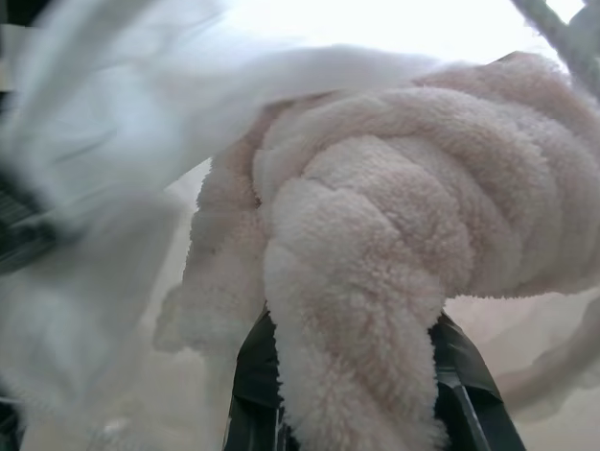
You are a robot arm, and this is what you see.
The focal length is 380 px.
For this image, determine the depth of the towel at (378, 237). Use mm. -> It's about 56 mm away.
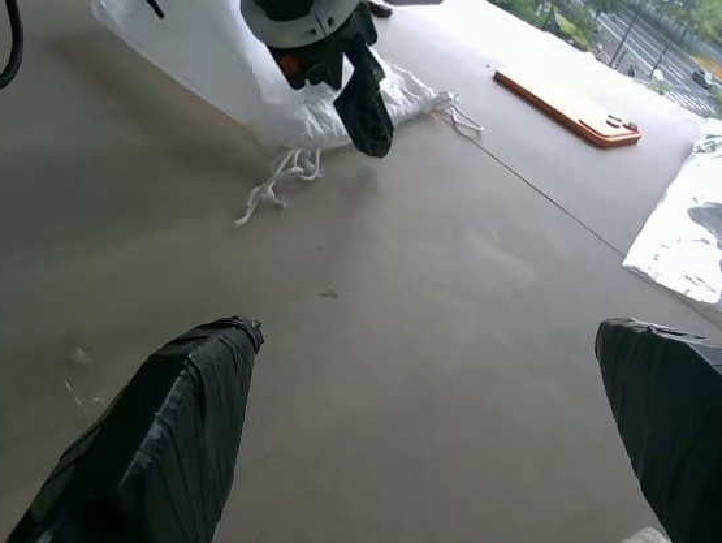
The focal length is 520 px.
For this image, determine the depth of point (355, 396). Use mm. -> It's about 208 mm away.
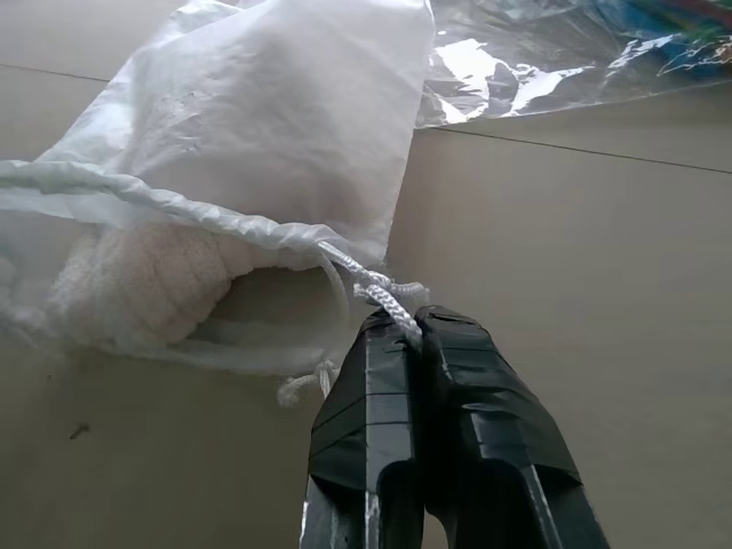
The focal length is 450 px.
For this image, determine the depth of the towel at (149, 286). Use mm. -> It's about 141 mm away.
